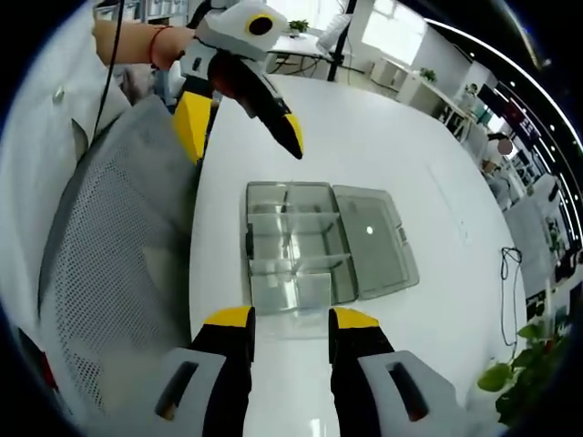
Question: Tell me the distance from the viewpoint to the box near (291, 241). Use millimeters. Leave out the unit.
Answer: 262

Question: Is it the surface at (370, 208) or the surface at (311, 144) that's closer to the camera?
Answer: surface at (370, 208)

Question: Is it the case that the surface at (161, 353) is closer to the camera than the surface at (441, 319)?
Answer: yes

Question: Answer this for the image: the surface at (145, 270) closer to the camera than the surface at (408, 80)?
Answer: yes

